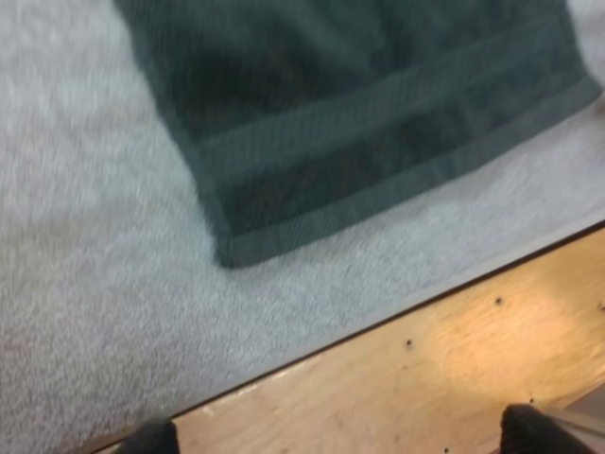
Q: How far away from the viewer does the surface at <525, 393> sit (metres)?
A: about 0.39 m
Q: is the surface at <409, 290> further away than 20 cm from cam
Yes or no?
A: yes
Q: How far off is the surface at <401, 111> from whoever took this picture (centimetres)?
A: about 36 cm
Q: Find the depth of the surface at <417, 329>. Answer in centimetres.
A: about 36 cm
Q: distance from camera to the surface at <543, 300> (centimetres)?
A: about 39 cm
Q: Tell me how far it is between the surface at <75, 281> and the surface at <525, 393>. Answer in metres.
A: about 0.29 m
